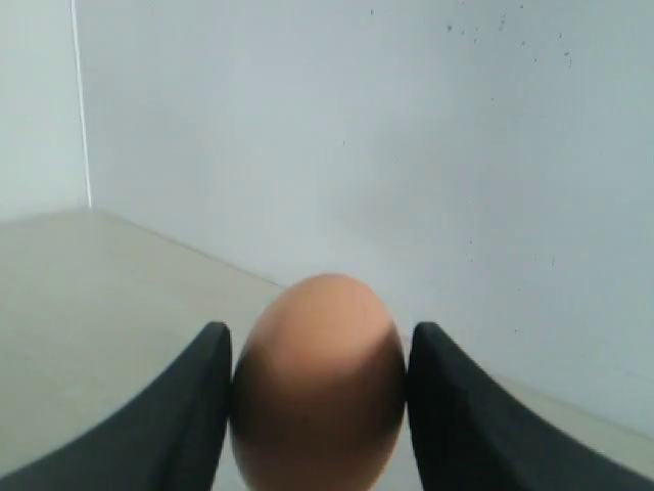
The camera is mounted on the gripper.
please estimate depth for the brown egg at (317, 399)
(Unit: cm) About 10 cm
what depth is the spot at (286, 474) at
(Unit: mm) About 103 mm
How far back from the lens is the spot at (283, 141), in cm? About 52 cm
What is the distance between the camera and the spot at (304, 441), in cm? About 10 cm
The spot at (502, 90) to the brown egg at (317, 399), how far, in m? About 0.33 m
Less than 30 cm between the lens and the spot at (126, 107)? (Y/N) N
